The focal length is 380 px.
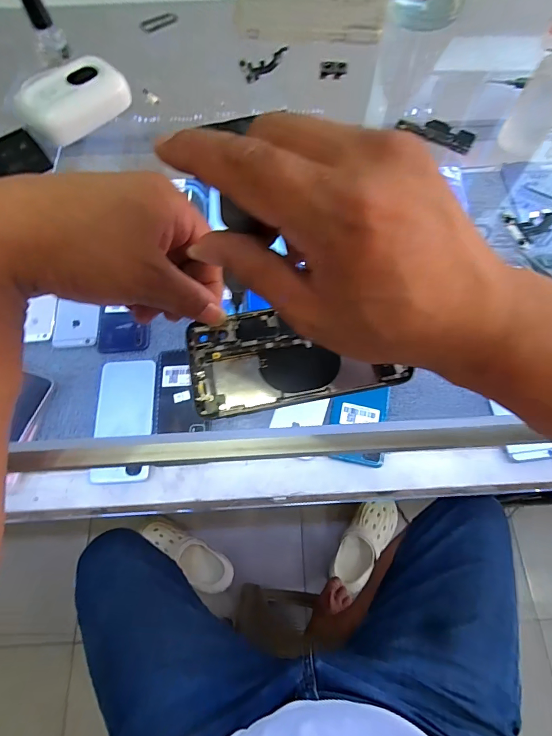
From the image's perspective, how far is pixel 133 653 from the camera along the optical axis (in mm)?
511

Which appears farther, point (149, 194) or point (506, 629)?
point (506, 629)

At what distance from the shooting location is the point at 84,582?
0.599 meters

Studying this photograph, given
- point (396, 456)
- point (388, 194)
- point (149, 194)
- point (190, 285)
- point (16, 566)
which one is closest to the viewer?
point (388, 194)

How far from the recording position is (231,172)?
0.140 meters

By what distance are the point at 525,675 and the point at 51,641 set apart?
3.922 ft

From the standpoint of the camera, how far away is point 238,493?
0.480 meters

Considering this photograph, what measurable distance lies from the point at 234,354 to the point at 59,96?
10.89 inches

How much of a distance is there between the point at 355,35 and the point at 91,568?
2.569 ft

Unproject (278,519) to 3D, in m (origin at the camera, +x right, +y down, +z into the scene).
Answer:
(0.007, 0.416, 1.044)

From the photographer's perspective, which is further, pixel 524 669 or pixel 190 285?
pixel 524 669

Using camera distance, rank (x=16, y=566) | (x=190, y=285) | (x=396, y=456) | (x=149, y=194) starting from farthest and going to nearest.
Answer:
(x=16, y=566) → (x=396, y=456) → (x=190, y=285) → (x=149, y=194)

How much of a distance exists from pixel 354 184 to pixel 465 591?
59.9 centimetres

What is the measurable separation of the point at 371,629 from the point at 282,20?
2.466 ft

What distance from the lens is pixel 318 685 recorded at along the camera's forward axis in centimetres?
48.4

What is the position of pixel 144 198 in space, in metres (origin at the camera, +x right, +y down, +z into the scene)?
(-0.067, -0.086, 0.193)

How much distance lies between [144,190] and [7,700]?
1214mm

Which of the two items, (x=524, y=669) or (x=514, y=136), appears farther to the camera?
(x=524, y=669)

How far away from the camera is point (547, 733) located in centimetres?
90.8

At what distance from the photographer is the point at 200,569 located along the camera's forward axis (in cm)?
98.2

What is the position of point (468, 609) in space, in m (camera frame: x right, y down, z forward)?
(0.262, 0.328, 0.517)

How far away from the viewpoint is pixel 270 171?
132 mm

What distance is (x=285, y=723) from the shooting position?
366mm
